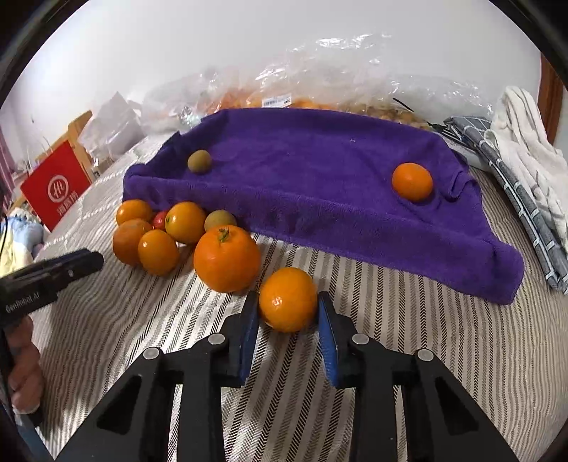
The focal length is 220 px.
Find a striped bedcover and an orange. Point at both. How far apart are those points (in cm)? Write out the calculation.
Striped bedcover: at (408, 320), depth ~ 11.5 cm
Orange: at (288, 299), depth ~ 10.3 cm
Difference in the image plane ~ 7.8 cm
Depth difference = 11.5 - 10.3 = 1.2 cm
Distance = sqrt(difference in the image plane**2 + depth difference**2) = sqrt(7.8**2 + 1.2**2) = 7.9 cm
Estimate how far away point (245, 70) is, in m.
0.357
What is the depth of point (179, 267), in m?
0.151
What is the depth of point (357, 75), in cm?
28.3
